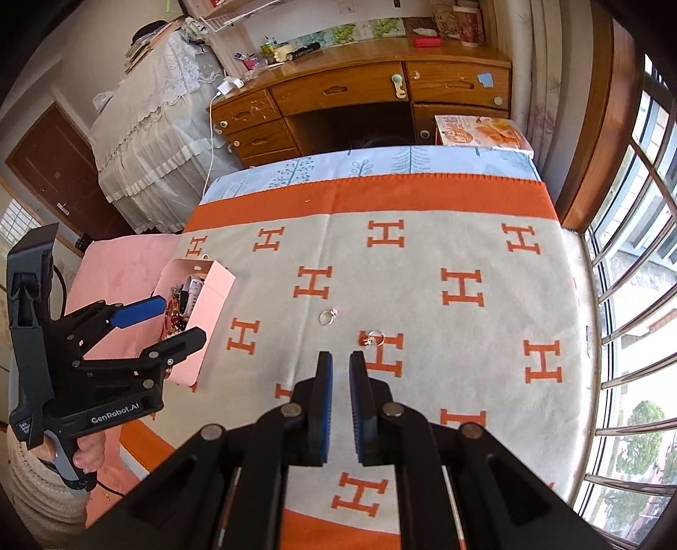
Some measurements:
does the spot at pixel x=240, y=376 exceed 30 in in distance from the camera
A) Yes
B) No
B
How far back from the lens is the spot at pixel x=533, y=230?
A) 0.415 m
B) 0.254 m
B
